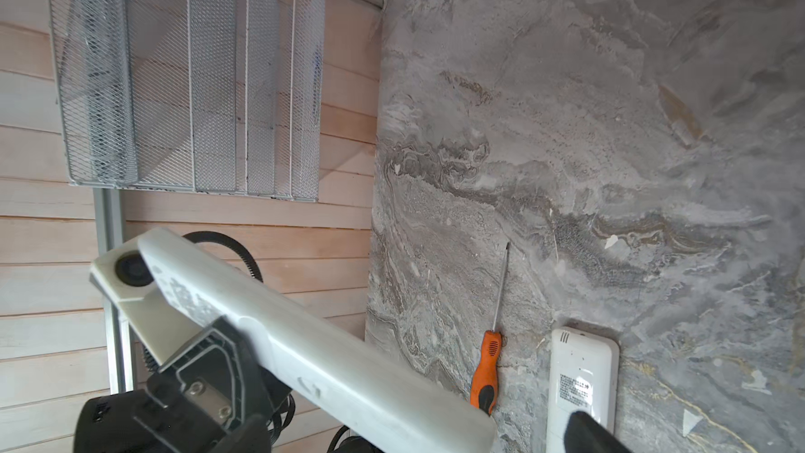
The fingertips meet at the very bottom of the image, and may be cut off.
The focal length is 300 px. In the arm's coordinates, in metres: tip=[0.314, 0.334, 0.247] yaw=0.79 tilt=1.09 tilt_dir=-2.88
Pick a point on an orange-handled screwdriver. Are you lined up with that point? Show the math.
Orange-handled screwdriver: pixel (489, 368)
Going straight down, the gripper lands at: (685, 332)
Offset right in the image ≈ -0.172 m
Offset up in the image ≈ -0.069 m
Image right, in the arm's axes = (cos(yaw), sin(yaw)) = (cos(0.79), sin(0.79)) = (0.704, 0.710)
Image up, in the arm's axes = (-sin(yaw), cos(yaw)) = (-0.710, 0.704)
Move = offset right × image right + offset up × image up = -0.172 × (0.704, 0.710) + (-0.069) × (-0.710, 0.704) = (-0.072, -0.171) m
New position = tip + move = (0.314, 0.334) + (-0.072, -0.171) = (0.242, 0.163) m
Length of the move = √((-0.072)² + (-0.171)²) = 0.186 m
Lined up (within 0.02 m)? 0.186 ≥ 0.02, so no
